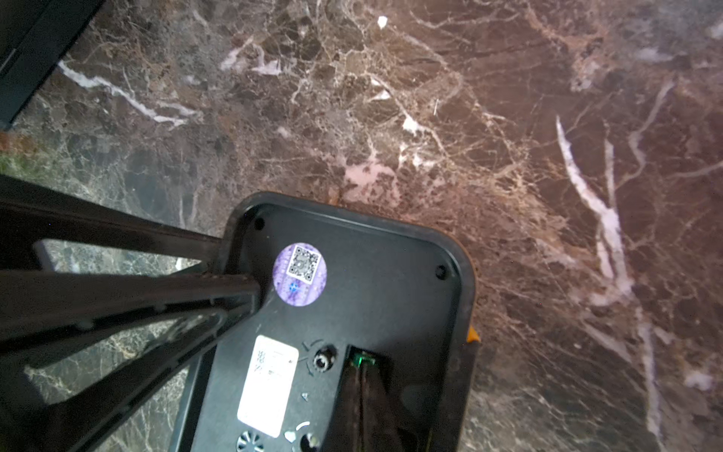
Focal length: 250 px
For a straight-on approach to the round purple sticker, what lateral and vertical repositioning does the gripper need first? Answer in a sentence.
Aiming the tool tip at the round purple sticker without moving forward requires 0.024 m left and 0.032 m up.
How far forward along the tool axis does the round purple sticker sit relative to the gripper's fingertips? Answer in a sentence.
Looking down the gripper's axis, the fingertips are behind the round purple sticker by 0.021 m.
